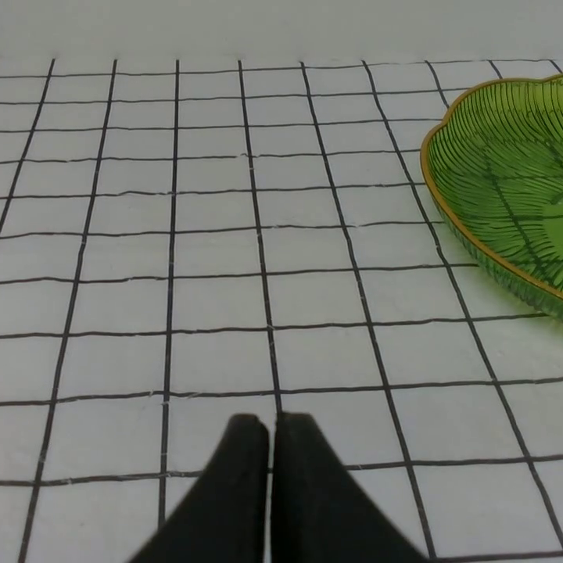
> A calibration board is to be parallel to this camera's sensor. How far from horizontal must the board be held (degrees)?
49
